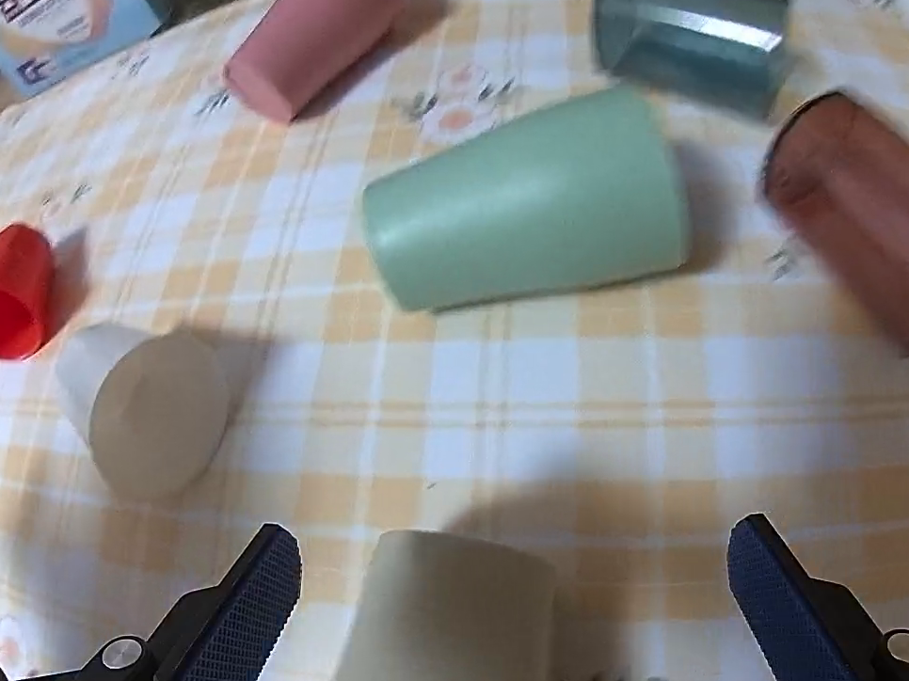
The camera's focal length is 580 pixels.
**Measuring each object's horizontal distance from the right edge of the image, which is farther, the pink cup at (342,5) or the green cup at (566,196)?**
the pink cup

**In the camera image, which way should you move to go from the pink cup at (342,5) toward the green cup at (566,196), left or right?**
right

